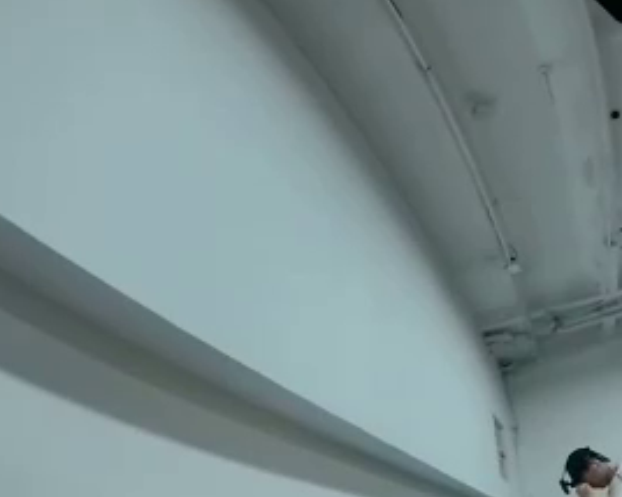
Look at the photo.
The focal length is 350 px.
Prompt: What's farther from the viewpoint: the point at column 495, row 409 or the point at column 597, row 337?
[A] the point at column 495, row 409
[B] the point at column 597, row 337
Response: [B]

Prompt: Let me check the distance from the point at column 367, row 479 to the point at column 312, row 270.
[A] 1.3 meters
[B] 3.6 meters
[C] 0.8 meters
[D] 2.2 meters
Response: [C]

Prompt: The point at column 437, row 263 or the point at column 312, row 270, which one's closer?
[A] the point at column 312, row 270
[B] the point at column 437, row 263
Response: [A]

